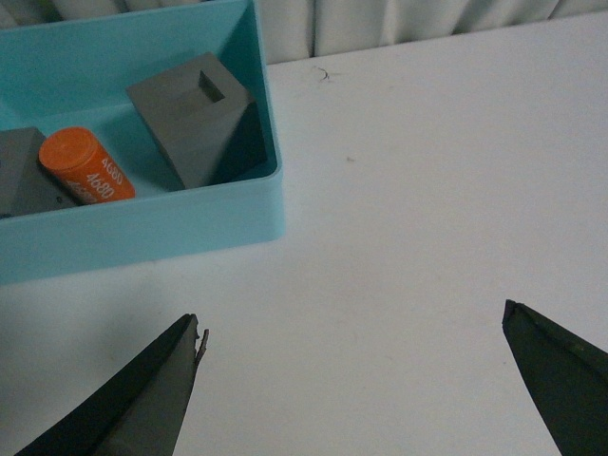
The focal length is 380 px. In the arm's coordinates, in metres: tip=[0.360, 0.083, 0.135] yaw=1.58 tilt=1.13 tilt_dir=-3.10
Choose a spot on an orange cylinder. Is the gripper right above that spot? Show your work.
Orange cylinder: at (72, 154)
Spot straight below the gripper: (330, 428)
Gap right in the picture ≈ -0.209 m
Gap up in the picture ≈ 0.191 m
Picture right, in the arm's axes = (cos(yaw), sin(yaw)) = (cos(1.58), sin(1.58)) = (-0.009, 1.000)
Picture up, in the arm's axes = (-sin(yaw), cos(yaw)) = (-1.000, -0.009)
Move = gap right × picture right + gap up × picture up = -0.209 × (-0.009, 1.000) + 0.191 × (-1.000, -0.009) = (-0.189, -0.211) m
New position = tip + move = (0.360, 0.083) + (-0.189, -0.211) = (0.171, -0.128) m
Length of the move = √((-0.189)² + (-0.211)²) = 0.283 m
Lined up (within 0.02 m)? 0.283 ≥ 0.02, so no
